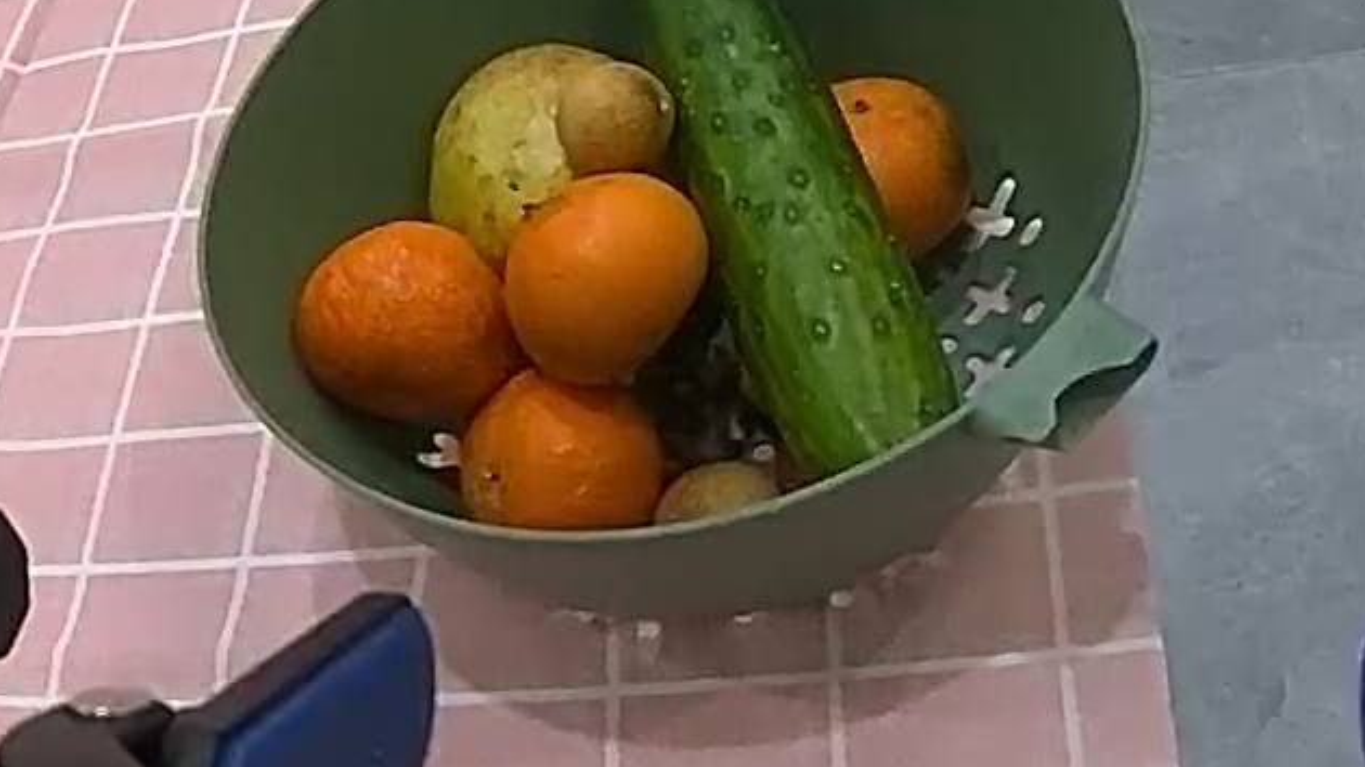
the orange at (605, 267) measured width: 4.5 cm.
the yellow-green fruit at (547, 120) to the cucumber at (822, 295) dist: 8.5 cm.
